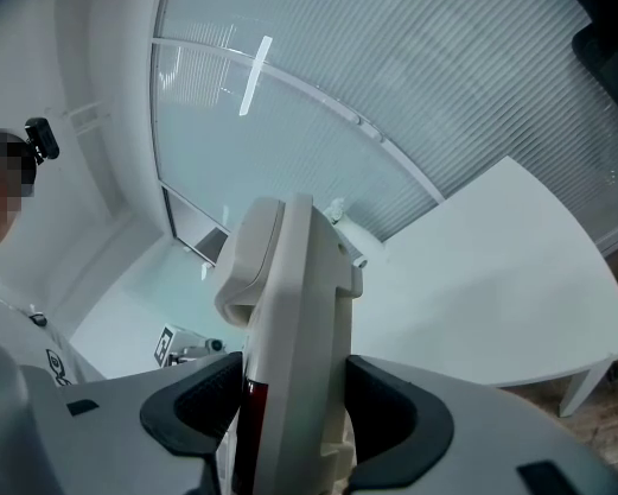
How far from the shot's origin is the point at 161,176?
113.6 centimetres

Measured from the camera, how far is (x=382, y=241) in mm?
842

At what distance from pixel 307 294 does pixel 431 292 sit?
1.518ft

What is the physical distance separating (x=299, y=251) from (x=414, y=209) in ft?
2.471

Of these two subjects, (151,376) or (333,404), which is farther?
(333,404)

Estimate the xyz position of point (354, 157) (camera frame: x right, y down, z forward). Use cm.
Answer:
(17.5, -34.6, 65.3)

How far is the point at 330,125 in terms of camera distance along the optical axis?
1.985ft

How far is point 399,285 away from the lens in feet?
1.787

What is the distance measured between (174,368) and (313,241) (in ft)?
0.307

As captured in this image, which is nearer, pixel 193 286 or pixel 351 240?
pixel 351 240

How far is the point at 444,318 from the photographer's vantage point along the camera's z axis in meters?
0.331

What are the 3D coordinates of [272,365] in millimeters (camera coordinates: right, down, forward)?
(-15, 51, 67)

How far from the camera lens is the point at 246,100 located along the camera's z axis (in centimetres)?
62.3

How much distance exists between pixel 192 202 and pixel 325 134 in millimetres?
1111

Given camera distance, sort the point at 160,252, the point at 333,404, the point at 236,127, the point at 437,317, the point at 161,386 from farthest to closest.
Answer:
1. the point at 160,252
2. the point at 236,127
3. the point at 437,317
4. the point at 333,404
5. the point at 161,386

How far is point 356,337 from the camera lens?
0.557 metres

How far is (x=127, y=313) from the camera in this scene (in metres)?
1.175

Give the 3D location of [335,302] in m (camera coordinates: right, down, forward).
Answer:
(0.015, 0.030, 0.097)

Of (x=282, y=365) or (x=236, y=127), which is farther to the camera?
(x=236, y=127)

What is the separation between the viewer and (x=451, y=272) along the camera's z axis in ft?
1.277

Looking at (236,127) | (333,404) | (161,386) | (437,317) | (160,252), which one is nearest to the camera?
(161,386)

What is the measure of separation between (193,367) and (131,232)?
101.67 inches

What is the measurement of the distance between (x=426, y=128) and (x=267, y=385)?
735 mm
